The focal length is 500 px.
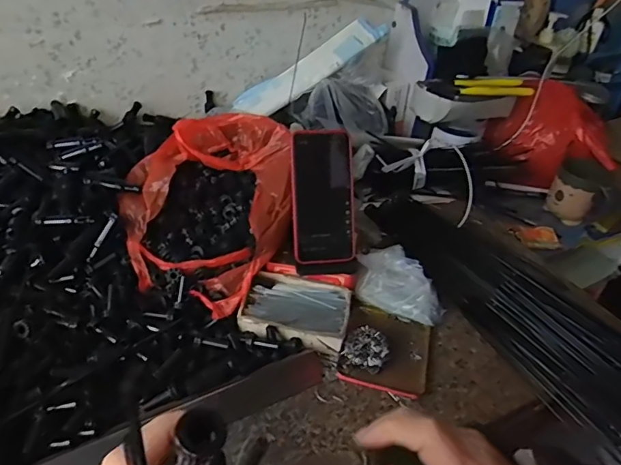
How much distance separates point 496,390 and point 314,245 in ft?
0.91

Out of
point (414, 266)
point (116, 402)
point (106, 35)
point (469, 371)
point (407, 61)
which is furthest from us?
point (407, 61)

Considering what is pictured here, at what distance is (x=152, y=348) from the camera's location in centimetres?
54.1

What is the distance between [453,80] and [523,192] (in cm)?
26.3

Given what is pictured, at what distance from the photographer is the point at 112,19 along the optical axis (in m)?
0.75

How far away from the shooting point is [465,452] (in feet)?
0.87

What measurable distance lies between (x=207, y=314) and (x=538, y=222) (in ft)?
2.24

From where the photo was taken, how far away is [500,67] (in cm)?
101.9

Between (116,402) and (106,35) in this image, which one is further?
(106,35)

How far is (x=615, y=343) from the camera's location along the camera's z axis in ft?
1.99

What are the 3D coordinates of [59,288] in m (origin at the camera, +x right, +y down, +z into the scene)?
(-0.288, 0.065, 0.573)

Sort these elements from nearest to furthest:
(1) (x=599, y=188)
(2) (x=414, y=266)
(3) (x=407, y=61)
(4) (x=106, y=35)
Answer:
(2) (x=414, y=266) → (4) (x=106, y=35) → (1) (x=599, y=188) → (3) (x=407, y=61)

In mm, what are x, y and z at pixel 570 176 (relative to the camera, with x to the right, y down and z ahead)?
(478, -104, 918)

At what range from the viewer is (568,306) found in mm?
657

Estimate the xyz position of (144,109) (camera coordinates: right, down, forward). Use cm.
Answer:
(-28.5, -21.1, 85.5)

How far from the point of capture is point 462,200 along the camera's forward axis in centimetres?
88.5

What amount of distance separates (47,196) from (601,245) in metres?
1.13

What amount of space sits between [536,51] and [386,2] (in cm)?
35.1

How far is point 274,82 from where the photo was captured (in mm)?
906

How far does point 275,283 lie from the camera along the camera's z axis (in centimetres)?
63.4

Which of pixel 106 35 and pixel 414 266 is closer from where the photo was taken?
pixel 414 266

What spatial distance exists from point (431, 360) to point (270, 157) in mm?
351
